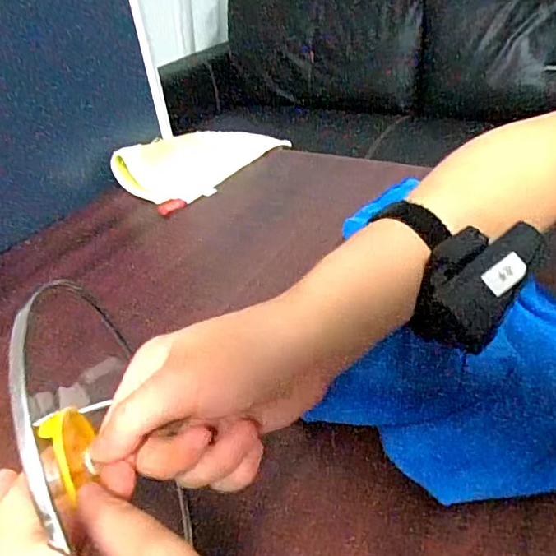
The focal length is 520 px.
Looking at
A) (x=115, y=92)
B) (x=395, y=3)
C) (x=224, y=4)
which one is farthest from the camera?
(x=224, y=4)

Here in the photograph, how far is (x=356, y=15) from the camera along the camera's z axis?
200.1 centimetres

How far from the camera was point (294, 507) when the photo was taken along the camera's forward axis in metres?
0.292

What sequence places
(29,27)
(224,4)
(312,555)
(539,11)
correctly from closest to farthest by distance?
(312,555) → (29,27) → (539,11) → (224,4)

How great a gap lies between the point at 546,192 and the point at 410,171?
1.093 feet

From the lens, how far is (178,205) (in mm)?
625

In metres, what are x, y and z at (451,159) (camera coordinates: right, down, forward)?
(0.108, -0.074, 0.326)

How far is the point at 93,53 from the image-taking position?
634mm

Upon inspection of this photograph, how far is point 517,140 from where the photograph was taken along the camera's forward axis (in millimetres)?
319

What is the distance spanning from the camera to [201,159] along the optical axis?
0.719 metres

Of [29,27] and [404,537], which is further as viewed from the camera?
[29,27]

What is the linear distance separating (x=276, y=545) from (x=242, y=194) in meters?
0.440

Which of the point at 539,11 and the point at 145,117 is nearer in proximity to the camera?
the point at 145,117

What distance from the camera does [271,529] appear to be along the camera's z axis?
0.926ft

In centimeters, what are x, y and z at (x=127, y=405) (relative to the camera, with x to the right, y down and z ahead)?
(-6.5, 5.6, 22.7)

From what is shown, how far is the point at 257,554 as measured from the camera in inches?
10.67

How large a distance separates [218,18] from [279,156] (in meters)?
1.859

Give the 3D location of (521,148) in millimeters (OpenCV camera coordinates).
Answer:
(147, -78, 316)

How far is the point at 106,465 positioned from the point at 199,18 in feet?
7.835

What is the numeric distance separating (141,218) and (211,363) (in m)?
0.426

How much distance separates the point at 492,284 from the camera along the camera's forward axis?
248 millimetres

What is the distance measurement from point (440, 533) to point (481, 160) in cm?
21.4
